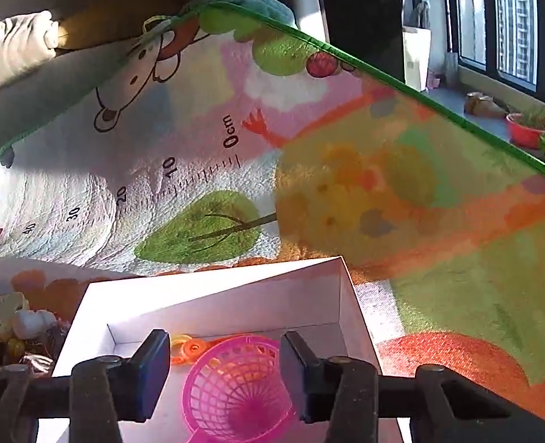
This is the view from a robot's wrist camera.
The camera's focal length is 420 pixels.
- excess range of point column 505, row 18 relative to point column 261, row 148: 197cm
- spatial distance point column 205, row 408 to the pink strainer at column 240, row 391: 3cm
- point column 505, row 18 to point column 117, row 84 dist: 299cm
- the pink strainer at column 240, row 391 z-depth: 27cm
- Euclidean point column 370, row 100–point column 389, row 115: 3cm
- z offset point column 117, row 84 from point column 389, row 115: 20cm
